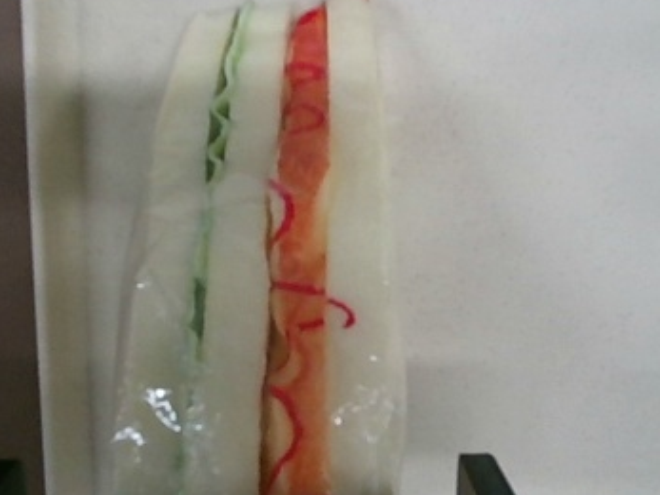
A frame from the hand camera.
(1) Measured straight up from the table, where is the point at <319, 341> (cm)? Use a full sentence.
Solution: Relative to the table, the height of the point at <319, 341> is 7.8 cm.
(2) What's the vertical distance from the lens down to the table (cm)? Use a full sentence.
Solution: The camera is 20.1 cm above the table.
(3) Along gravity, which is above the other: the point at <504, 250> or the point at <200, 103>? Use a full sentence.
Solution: Of the point at <504, 250> and the point at <200, 103>, the point at <200, 103> is higher.
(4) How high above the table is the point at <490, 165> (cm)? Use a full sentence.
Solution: The point at <490, 165> is 0.0 cm above the table.
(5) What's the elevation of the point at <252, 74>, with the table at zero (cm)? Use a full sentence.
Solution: Measured up from the table, the point at <252, 74> is at 3.0 cm.
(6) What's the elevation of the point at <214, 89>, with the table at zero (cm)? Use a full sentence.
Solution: Measured up from the table, the point at <214, 89> is at 3.2 cm.
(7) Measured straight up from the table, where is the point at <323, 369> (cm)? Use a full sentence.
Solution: Measured up from the table, the point at <323, 369> is at 8.1 cm.
